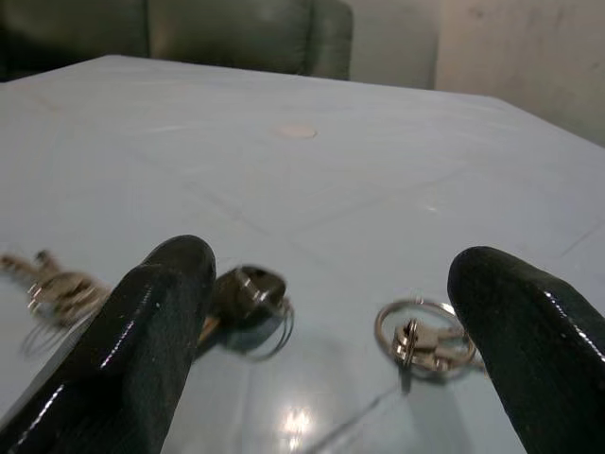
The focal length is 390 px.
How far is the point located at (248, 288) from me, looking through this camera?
about 173 millimetres
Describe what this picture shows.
Two dark gripper fingers reach over a pale, shiny tabletop where a few small metal items with rings are spread out, with a dark padded seat or backrest behind.
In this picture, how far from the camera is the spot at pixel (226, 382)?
about 150 millimetres
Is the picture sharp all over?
No, much of it is soft and blurry, including the background.
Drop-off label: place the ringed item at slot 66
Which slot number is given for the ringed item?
Slot 66
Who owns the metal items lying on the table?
The photo can't tell us who they belong to.
